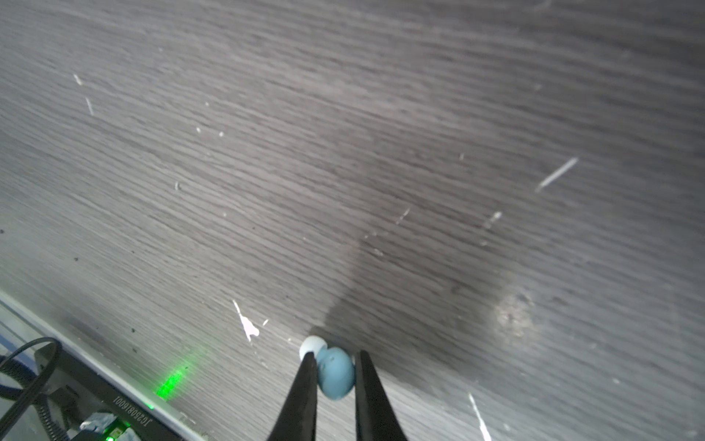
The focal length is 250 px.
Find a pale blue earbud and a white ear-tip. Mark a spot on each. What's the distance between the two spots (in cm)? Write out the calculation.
Pale blue earbud: pixel (336, 376), depth ≈ 8.7 cm
White ear-tip: pixel (313, 344), depth ≈ 10.1 cm
Offset in the image plane ≈ 1.1 cm
Depth offset = 10.1 - 8.7 = 1.4 cm
Straight-line distance = √(offset in the image plane² + depth offset²) = √(1.1² + 1.4²) = 1.8 cm
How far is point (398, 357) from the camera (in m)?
0.09
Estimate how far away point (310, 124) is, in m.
0.08
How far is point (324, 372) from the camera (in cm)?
8.9
